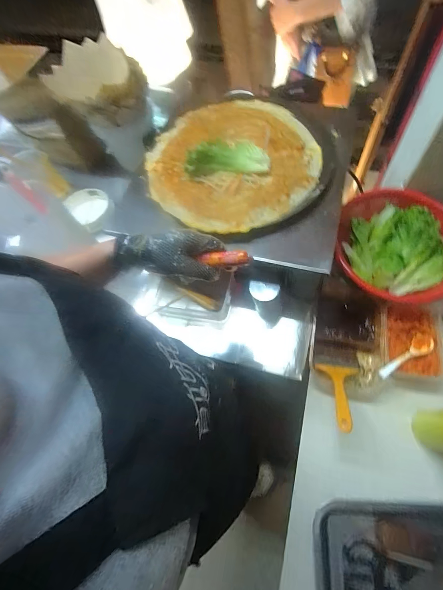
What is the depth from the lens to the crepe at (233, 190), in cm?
59.8
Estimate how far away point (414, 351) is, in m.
0.567
